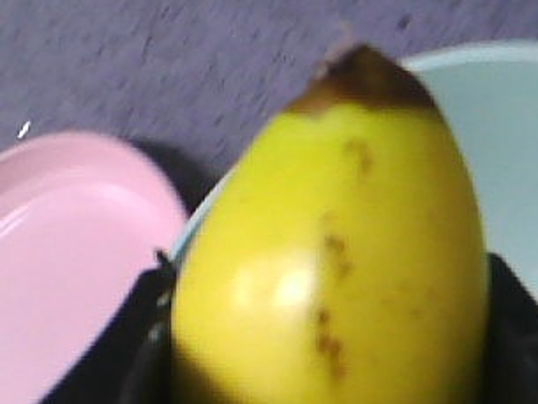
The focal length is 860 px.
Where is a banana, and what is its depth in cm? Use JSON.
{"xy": [330, 293], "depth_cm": 8.2}
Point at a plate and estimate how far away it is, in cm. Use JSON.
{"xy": [22, 265], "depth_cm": 41.5}
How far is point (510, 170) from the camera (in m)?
0.255
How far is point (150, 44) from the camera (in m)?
0.444
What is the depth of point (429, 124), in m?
0.093
